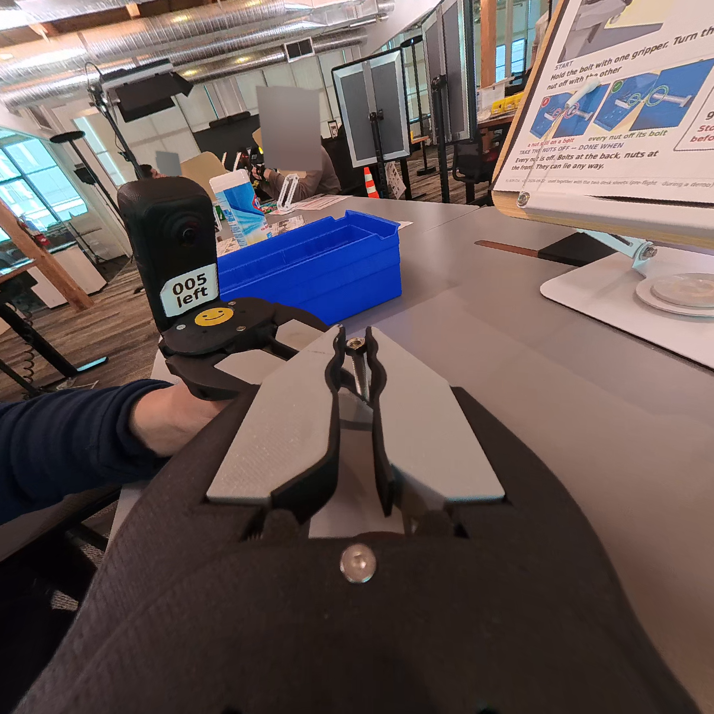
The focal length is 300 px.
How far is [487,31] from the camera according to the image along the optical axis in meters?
4.692

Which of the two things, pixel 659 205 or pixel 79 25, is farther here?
pixel 79 25

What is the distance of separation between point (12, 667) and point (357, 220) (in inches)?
24.16

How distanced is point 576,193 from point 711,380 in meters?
0.175

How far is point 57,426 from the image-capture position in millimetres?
273

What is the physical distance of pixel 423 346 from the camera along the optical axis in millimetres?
343

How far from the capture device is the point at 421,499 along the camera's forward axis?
0.066 metres

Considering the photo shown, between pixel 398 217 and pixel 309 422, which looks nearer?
pixel 309 422

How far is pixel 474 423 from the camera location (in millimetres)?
82

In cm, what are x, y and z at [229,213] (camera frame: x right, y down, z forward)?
(-28.2, -31.8, 66.4)

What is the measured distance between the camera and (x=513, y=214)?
0.310 meters

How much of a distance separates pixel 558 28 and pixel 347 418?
0.397m

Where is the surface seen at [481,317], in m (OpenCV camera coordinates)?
(0.149, -0.047, 0.359)

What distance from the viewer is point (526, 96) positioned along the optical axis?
29.9 centimetres

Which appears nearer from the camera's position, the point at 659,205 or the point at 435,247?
the point at 659,205

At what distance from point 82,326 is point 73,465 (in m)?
4.566

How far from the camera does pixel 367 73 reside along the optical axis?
1.047 meters
